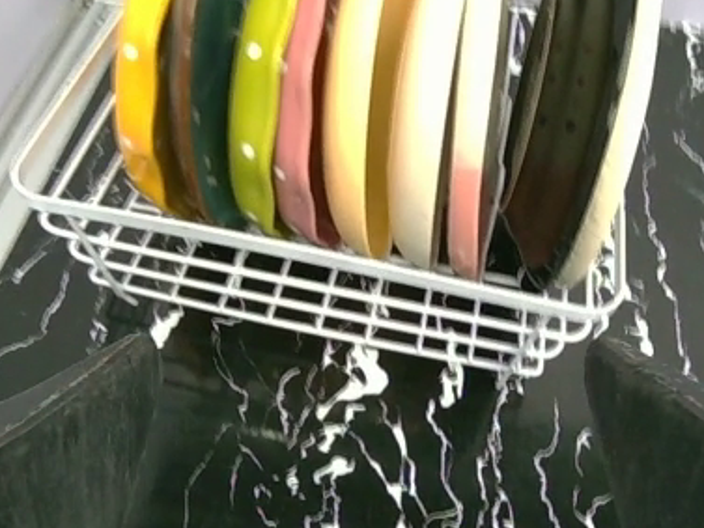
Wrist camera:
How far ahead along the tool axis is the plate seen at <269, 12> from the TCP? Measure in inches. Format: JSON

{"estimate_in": 9.2}

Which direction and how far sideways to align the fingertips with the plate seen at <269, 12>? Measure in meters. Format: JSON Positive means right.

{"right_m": -0.055}

